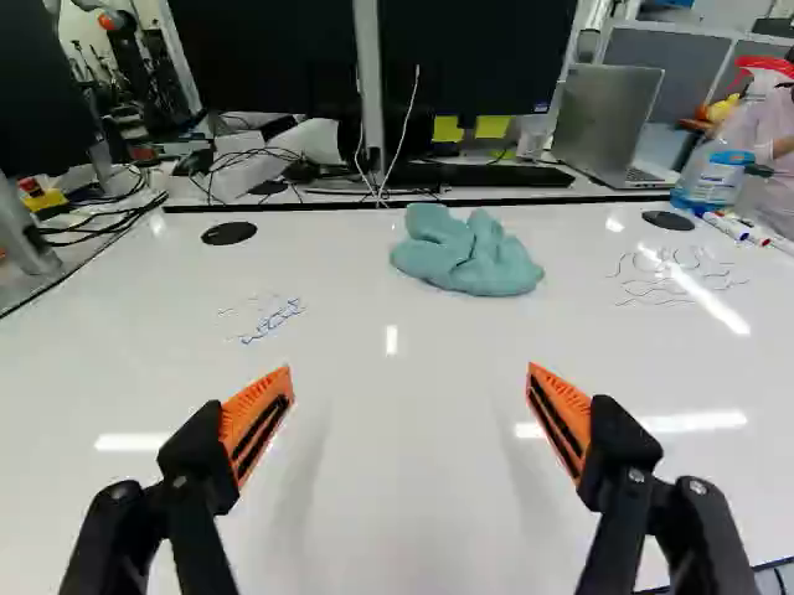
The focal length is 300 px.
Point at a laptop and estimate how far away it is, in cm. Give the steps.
Pixel: (608, 99)
Endpoints: (614, 66), (614, 187)
Apparent size = 187 − 66 = 121 px
Real size ≈ 24.9 cm
Depth = focal length × real size / apparent size = 300 × 24.9 / 121 = 61.7 cm
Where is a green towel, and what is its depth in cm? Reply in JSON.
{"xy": [469, 257], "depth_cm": 41.2}
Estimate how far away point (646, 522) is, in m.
0.090
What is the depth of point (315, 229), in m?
0.529
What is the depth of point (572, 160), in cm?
79.9
